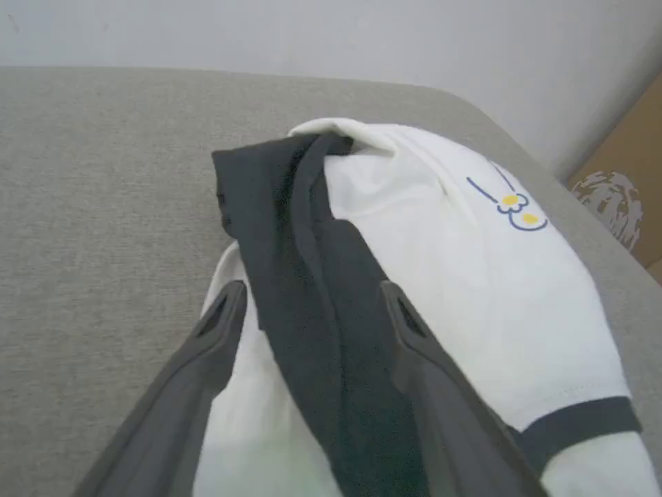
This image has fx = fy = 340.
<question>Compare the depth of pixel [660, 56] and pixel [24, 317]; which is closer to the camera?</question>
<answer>Pixel [24, 317].</answer>
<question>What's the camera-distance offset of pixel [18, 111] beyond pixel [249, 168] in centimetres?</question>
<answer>6.2 cm.</answer>
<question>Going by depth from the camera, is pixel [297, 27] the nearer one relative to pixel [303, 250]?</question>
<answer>No.</answer>
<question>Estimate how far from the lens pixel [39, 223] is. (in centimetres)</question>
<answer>16.9 cm.</answer>
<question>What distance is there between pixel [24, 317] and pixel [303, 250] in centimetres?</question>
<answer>12.5 cm.</answer>
